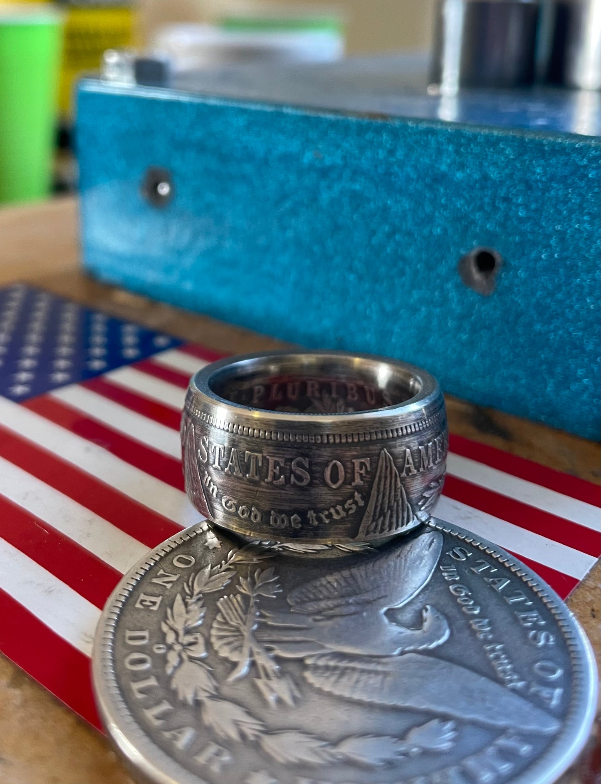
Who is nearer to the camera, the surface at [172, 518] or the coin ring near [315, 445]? The coin ring near [315, 445].
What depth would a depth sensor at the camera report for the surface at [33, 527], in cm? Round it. 13 centimetres.
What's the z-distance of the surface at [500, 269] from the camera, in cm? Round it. 15 centimetres.
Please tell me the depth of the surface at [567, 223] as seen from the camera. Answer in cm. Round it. 14 centimetres.
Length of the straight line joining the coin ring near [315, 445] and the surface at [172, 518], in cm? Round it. 3 centimetres.
